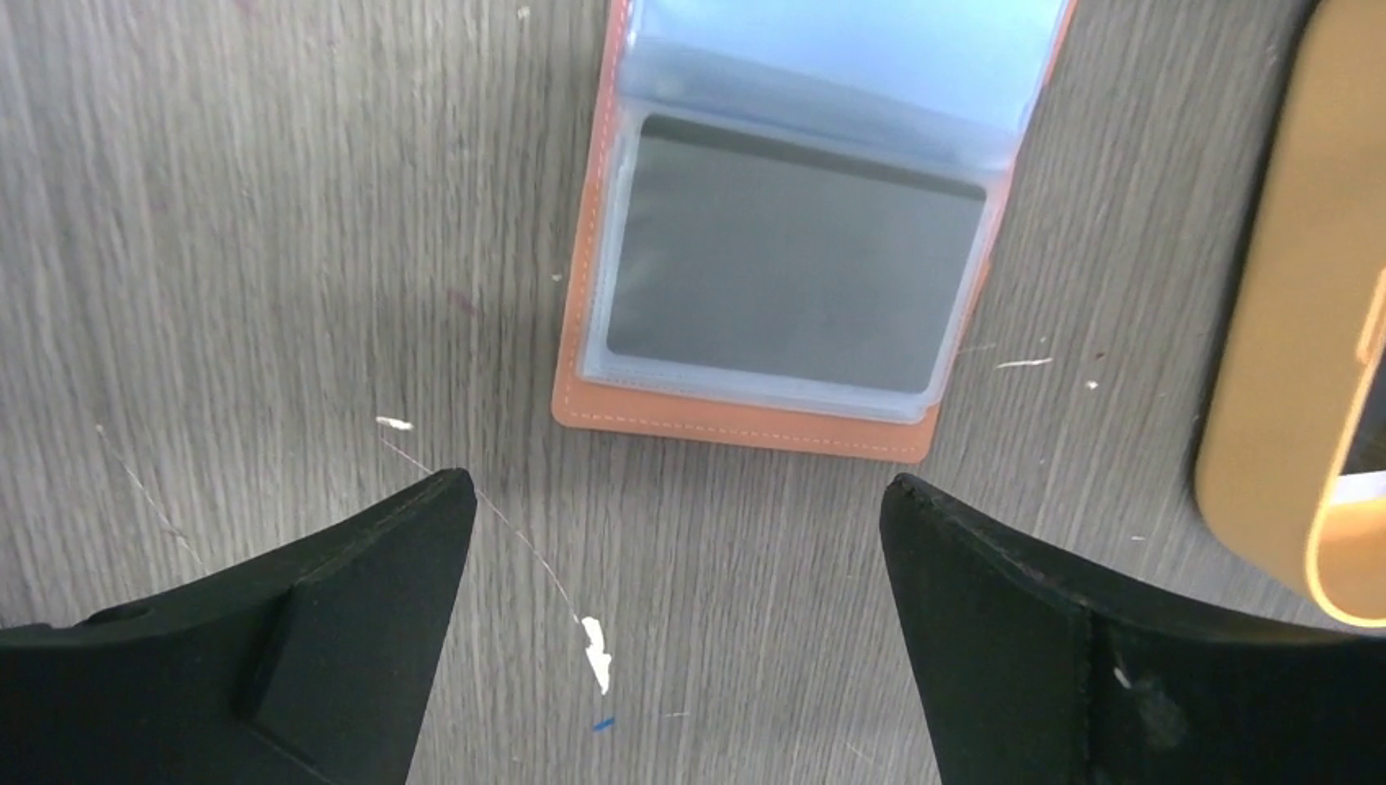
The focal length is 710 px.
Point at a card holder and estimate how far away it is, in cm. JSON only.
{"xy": [811, 130], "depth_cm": 15.9}
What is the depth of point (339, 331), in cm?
16.4
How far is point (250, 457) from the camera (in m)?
0.171
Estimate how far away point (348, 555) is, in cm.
9.6
